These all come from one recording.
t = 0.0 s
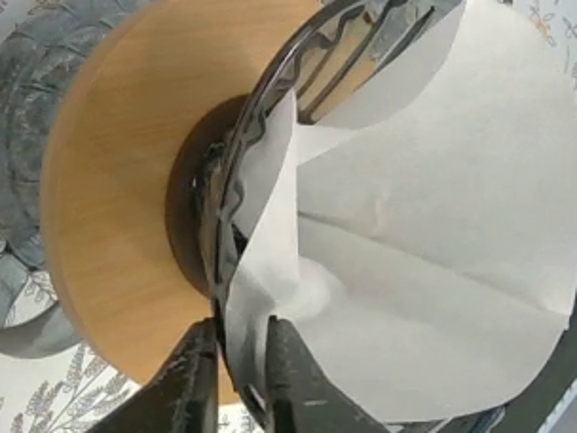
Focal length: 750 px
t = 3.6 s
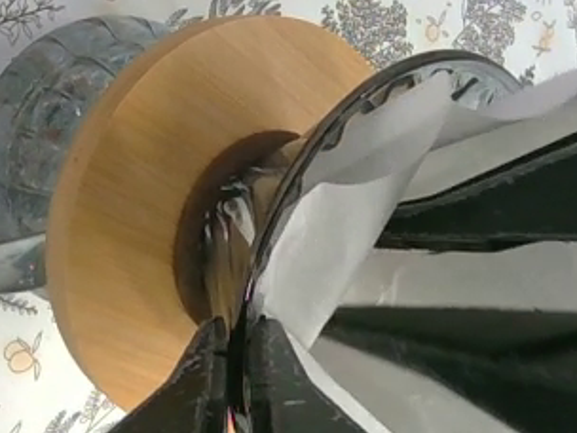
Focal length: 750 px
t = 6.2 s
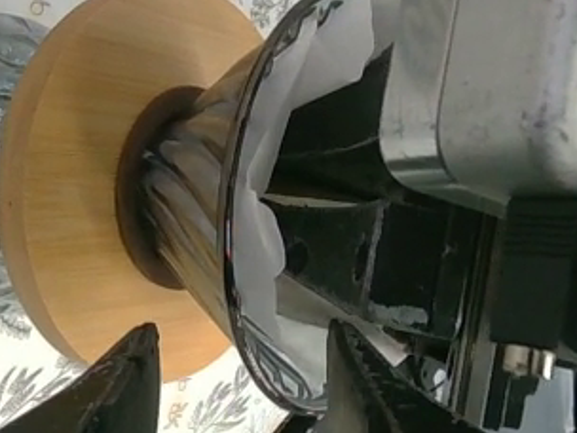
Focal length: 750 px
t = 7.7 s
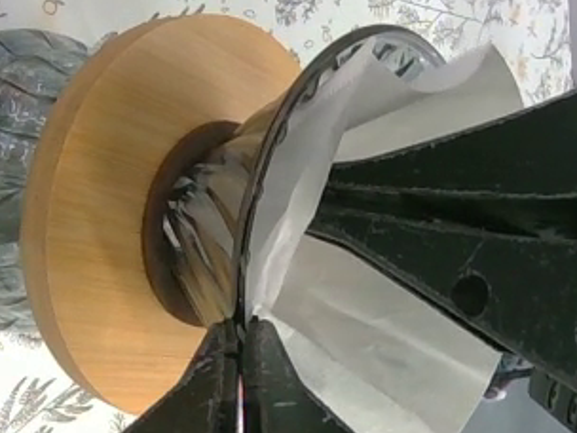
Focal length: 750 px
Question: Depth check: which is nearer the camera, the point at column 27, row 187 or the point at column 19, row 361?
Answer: Pretty sure it's the point at column 27, row 187.

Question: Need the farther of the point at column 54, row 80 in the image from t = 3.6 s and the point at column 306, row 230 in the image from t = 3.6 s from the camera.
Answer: I think the point at column 54, row 80 in the image from t = 3.6 s.

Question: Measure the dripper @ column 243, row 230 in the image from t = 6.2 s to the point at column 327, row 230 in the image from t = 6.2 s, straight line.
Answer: ~2.0 cm

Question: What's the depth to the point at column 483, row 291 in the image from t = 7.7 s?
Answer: Estimated at 13.2 cm.

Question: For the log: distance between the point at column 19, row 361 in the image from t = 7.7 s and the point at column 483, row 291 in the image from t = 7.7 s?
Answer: I'd say 22.0 cm.

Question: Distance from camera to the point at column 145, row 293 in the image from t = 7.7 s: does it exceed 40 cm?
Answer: no

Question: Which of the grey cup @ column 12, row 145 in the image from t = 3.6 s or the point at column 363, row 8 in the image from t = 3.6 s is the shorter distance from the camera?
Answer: The grey cup @ column 12, row 145 in the image from t = 3.6 s is the nearer one.

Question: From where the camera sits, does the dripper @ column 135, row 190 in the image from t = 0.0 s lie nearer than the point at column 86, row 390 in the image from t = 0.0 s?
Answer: yes

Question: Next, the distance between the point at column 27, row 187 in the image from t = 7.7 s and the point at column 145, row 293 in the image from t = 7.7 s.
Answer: I get 4.3 cm.

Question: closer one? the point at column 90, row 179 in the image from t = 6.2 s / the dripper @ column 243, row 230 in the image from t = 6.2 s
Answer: That would be the dripper @ column 243, row 230 in the image from t = 6.2 s.

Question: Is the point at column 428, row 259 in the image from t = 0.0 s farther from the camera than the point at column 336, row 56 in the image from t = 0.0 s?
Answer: yes

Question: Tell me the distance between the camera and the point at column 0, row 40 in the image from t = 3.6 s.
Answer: Maybe 26.1 cm.

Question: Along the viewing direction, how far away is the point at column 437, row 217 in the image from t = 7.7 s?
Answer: Roughly 15.1 cm from the viewpoint.

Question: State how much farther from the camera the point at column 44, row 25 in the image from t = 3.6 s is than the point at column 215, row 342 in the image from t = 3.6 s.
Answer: About 14.2 cm further away.

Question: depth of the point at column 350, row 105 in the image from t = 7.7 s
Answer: Looks like 15.0 cm.

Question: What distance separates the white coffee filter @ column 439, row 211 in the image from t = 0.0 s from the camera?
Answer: I'd estimate 17.2 cm.

